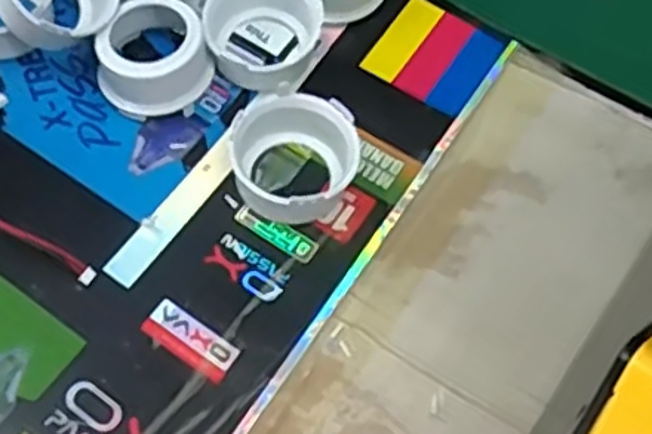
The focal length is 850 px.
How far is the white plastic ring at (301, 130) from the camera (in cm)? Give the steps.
Opposite edges: (229, 158), (360, 158)
Actual size ≈ 5.6 cm
Size in the image = 360 - 229 = 131 px
Distance from the camera = focal length · actual size / size in the image = 850 · 5.6 / 131 = 36.3 cm
